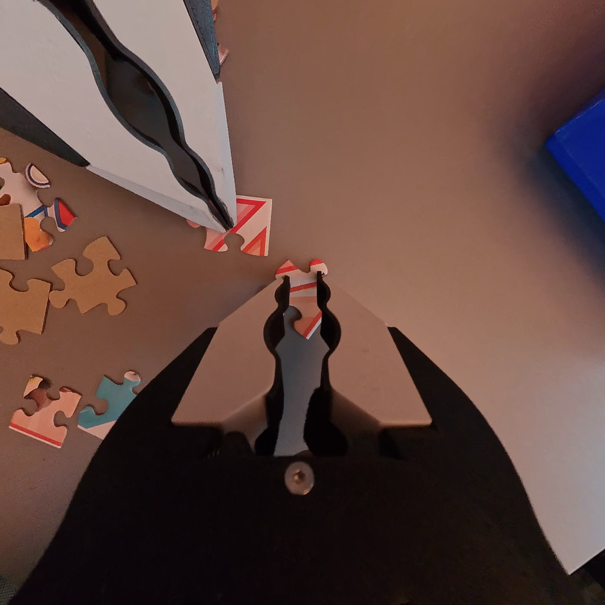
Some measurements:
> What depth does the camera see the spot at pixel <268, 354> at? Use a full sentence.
In camera coordinates, the spot at pixel <268, 354> has a depth of 8.2 cm.
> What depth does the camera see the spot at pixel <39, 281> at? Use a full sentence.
In camera coordinates, the spot at pixel <39, 281> has a depth of 15.3 cm.
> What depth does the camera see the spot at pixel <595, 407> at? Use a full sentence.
In camera coordinates, the spot at pixel <595, 407> has a depth of 16.6 cm.
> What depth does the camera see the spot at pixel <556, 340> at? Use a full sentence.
In camera coordinates, the spot at pixel <556, 340> has a depth of 16.2 cm.
